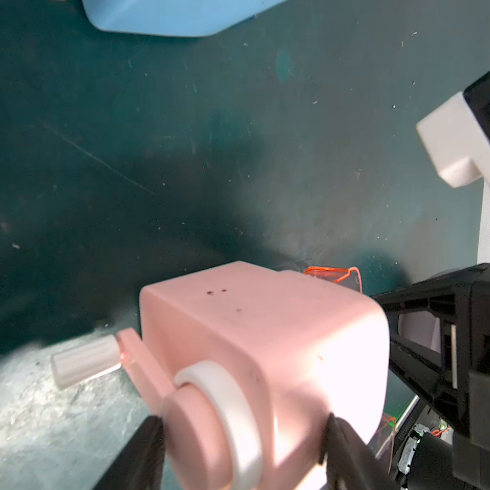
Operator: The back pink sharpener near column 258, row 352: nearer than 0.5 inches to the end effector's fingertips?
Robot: no
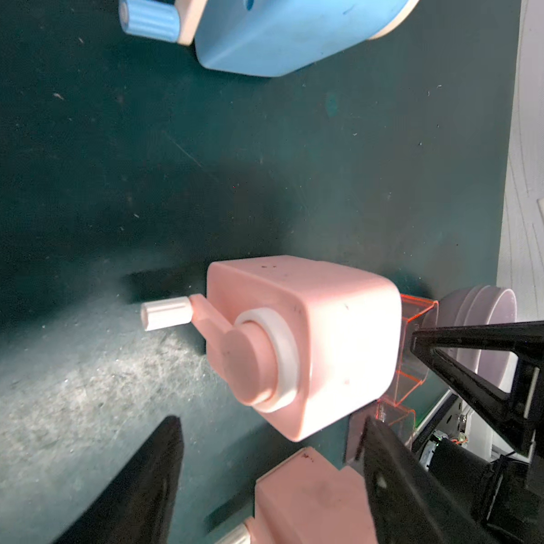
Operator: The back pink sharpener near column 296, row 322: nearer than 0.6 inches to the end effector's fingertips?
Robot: no
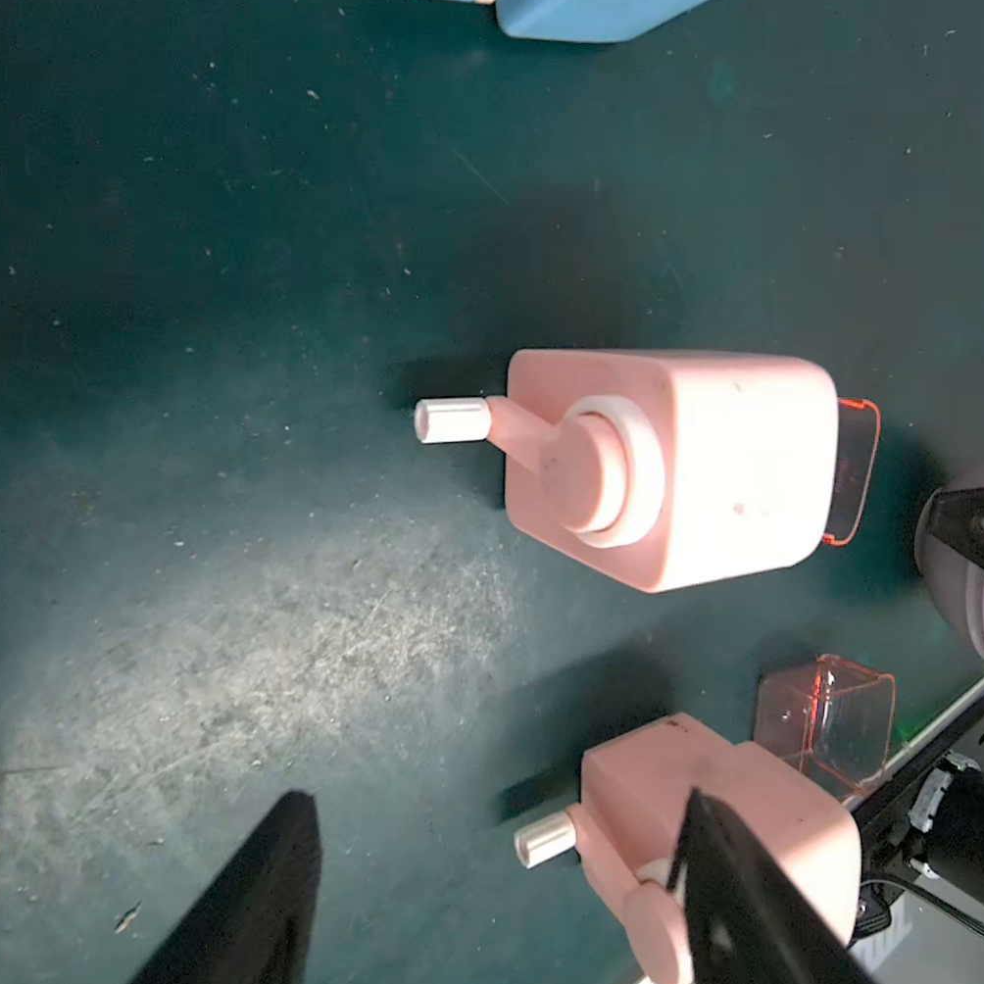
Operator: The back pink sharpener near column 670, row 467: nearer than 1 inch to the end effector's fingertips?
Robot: no
